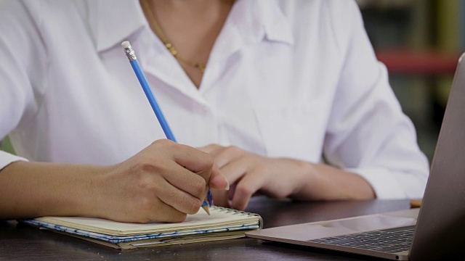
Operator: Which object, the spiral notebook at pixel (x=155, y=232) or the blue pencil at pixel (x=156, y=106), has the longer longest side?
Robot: the spiral notebook
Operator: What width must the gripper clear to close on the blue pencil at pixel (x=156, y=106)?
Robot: roughly 0.6 cm
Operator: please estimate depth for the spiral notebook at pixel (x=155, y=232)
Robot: roughly 95.1 cm
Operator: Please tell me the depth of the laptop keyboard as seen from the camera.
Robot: roughly 93.2 cm
